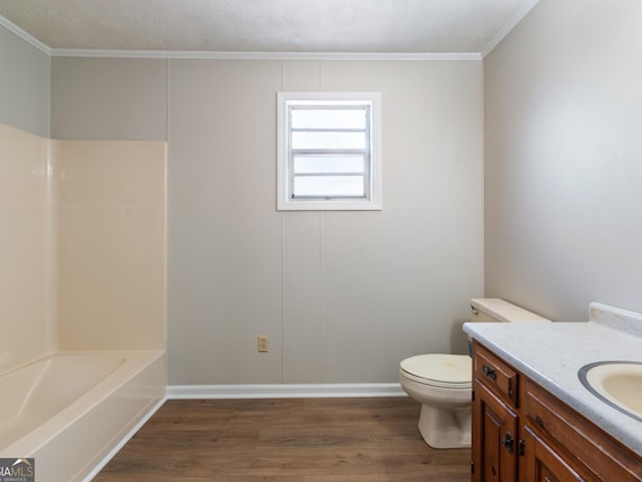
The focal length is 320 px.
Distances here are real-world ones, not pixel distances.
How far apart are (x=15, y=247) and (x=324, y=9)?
234cm

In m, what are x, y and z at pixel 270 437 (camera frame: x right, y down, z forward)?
(-0.29, 1.14, 1.85)

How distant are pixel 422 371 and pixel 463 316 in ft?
2.53

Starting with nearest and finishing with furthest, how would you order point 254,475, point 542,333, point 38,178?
point 542,333 < point 254,475 < point 38,178

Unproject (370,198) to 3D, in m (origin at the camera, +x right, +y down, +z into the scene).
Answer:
(0.36, -0.31, 2.32)

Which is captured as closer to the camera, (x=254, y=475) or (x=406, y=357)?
(x=254, y=475)

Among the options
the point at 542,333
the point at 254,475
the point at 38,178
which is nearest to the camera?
the point at 542,333

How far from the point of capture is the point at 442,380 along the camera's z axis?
163cm

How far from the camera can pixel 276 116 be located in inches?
89.8

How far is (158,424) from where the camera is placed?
1.99 metres

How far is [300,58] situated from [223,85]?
0.58 metres

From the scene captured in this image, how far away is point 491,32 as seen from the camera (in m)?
2.04

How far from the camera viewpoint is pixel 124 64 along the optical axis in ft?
7.41

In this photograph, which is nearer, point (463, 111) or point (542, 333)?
point (542, 333)

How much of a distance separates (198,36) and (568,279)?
2.54 m

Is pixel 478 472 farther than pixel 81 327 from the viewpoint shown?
No

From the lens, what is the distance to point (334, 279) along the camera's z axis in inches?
90.8

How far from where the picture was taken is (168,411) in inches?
84.0

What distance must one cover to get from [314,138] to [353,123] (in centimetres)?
31

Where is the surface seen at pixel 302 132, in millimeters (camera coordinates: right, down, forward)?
(-134, -806, 2382)

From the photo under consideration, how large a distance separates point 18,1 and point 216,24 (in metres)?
1.04

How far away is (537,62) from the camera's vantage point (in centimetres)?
172

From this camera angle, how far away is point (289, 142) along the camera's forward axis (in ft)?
7.70
